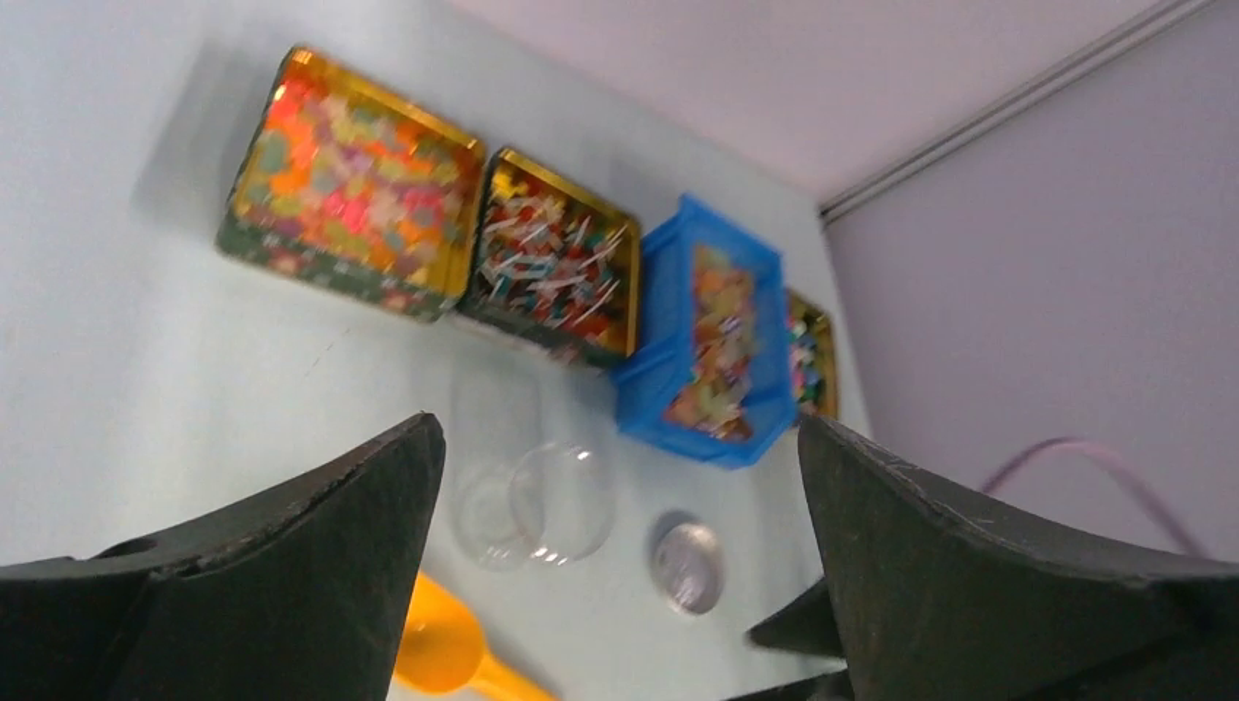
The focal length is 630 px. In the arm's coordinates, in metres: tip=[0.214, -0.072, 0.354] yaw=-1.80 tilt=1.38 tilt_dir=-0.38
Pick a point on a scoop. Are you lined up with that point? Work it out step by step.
Scoop: pixel (444, 660)
Going straight down, the gripper lands at: (284, 569)
Error right in the image ~ 0.105 m
Error up in the image ~ -0.053 m
Image right, in the arm's axes = (cos(yaw), sin(yaw)) = (cos(-1.80), sin(-1.80)) = (-0.227, -0.974)
Image up, in the arm's axes = (-sin(yaw), cos(yaw)) = (0.974, -0.227)
Move = error right * image right + error up * image up = 0.105 * (-0.227, -0.974) + (-0.053) * (0.974, -0.227) = (-0.075, -0.090) m
New position = tip + move = (0.214, -0.072) + (-0.075, -0.090) = (0.139, -0.162) m
Distance to move = sqrt((-0.075)**2 + (-0.090)**2) = 0.117 m
Lined up (within 0.02 m)? 0.117 >= 0.02, so no
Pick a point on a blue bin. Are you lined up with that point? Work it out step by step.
Blue bin: pixel (652, 378)
Going straight down, the gripper lands at: (284, 569)
Error right in the image ~ 0.262 m
Error up in the image ~ 0.181 m
Image right, in the arm's axes = (cos(yaw), sin(yaw)) = (cos(-1.80), sin(-1.80)) = (-0.227, -0.974)
Image up, in the arm's axes = (-sin(yaw), cos(yaw)) = (0.974, -0.227)
Move = error right * image right + error up * image up = 0.262 * (-0.227, -0.974) + 0.181 * (0.974, -0.227) = (0.117, -0.296) m
New position = tip + move = (0.214, -0.072) + (0.117, -0.296) = (0.331, -0.368) m
Distance to move = sqrt(0.117**2 + (-0.296)**2) = 0.318 m
Lined up (within 0.02 m)? 0.318 >= 0.02, so no
